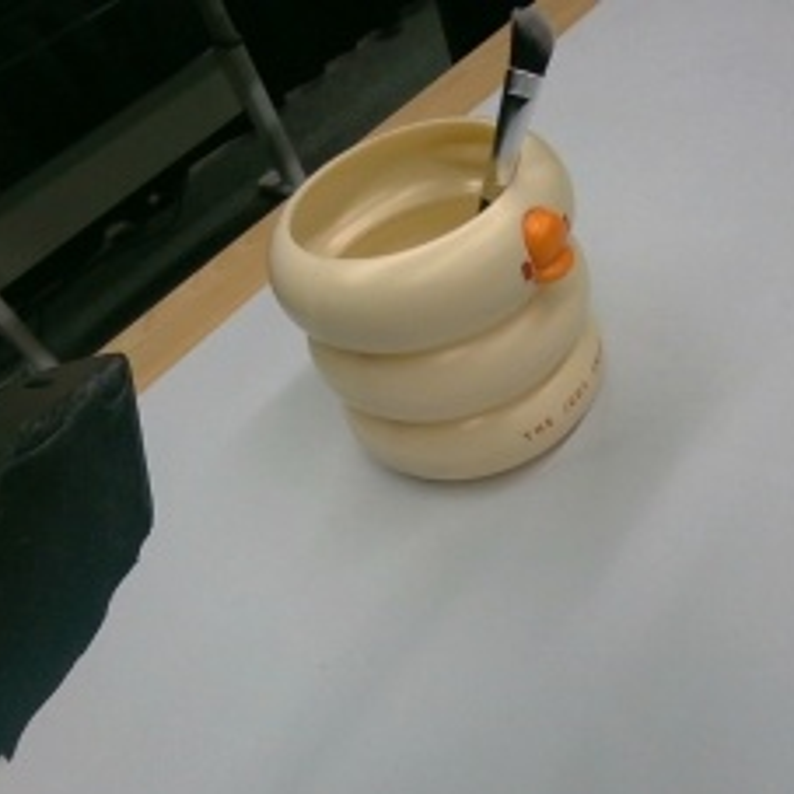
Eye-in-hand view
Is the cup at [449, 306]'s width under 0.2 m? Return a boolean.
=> true
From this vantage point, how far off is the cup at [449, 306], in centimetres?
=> 22.1
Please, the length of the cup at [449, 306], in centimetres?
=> 13.0
